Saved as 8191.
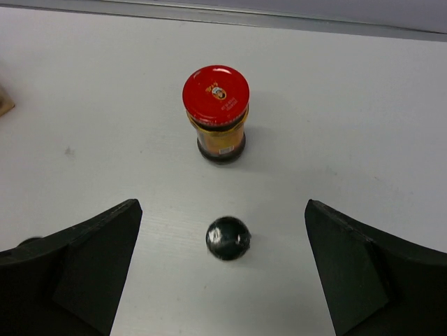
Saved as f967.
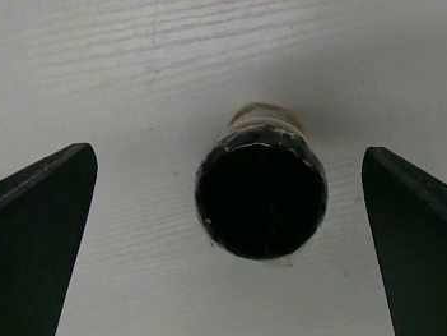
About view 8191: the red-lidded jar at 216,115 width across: 6.2 centimeters.
